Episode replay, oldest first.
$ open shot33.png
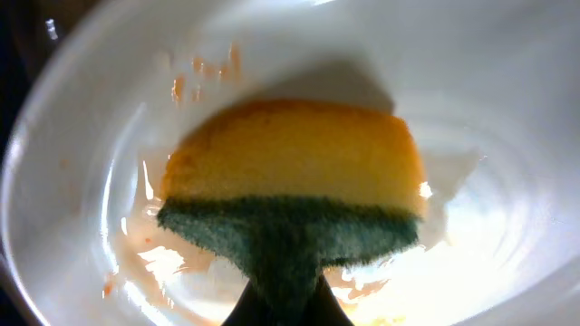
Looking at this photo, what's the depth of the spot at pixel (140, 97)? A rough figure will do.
About 70 mm.
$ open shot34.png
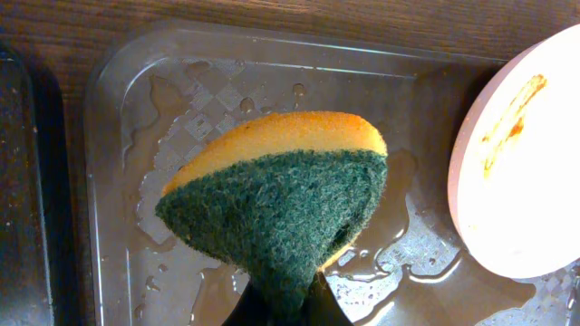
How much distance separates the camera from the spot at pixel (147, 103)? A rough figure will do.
Its depth is about 160 mm.
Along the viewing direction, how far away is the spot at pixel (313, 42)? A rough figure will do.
The spot at pixel (313, 42) sits about 179 mm away.
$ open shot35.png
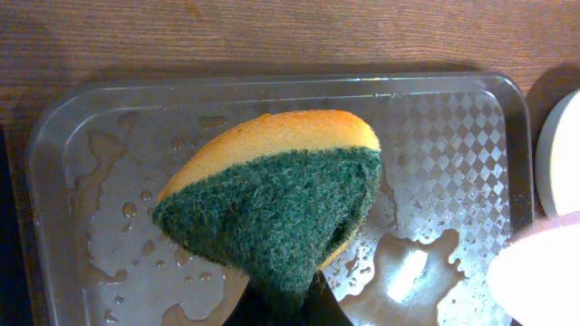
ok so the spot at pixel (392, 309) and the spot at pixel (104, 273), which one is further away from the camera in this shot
The spot at pixel (392, 309) lies farther out.
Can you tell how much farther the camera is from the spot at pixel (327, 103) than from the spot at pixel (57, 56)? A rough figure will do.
I'd say 57 mm.
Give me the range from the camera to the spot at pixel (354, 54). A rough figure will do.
That's 246 mm.
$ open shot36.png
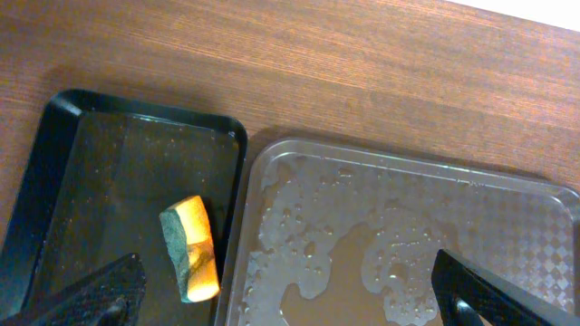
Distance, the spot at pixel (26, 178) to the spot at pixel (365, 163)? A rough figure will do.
I get 328 mm.
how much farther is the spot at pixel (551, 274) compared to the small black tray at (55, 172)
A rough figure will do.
Depth difference is 63 mm.
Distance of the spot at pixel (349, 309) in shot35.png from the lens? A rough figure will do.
248 mm.
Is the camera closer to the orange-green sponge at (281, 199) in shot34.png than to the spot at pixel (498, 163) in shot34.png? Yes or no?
Yes
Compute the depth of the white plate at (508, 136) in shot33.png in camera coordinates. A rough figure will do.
79 mm from the camera.
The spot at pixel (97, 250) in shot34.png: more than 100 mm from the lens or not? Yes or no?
Yes
